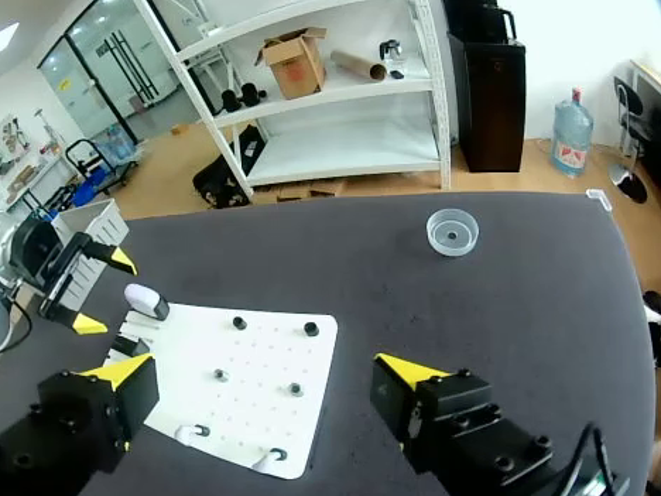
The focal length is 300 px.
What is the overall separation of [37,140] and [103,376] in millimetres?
5209

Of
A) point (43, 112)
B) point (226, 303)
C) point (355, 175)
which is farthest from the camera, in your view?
point (43, 112)

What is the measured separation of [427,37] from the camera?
912 mm

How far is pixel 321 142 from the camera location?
1.765 m

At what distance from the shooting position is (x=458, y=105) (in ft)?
4.978

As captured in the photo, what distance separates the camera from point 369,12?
1203 mm

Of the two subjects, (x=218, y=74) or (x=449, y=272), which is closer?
(x=449, y=272)

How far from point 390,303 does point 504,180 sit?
150.7 cm

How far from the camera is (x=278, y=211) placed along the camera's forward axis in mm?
429

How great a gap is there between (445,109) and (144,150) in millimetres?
3805

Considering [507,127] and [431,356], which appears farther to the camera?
[507,127]

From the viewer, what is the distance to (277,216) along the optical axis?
1.388 feet

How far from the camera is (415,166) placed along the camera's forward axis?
56.34 inches

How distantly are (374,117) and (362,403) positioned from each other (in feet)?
6.081

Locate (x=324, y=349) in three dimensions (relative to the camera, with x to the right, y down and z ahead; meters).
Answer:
(-0.004, 0.094, 0.268)

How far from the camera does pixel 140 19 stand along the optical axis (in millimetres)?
2223

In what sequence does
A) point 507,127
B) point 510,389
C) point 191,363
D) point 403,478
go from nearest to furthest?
point 403,478
point 510,389
point 191,363
point 507,127

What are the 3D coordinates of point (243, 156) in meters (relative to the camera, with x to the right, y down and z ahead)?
(-0.542, -0.598, 1.804)

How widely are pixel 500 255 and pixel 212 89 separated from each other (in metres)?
3.588

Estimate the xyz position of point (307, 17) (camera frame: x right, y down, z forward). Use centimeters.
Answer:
(-5.6, -123.0, 124.9)

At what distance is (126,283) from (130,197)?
269.2cm

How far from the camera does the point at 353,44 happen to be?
136.2 centimetres
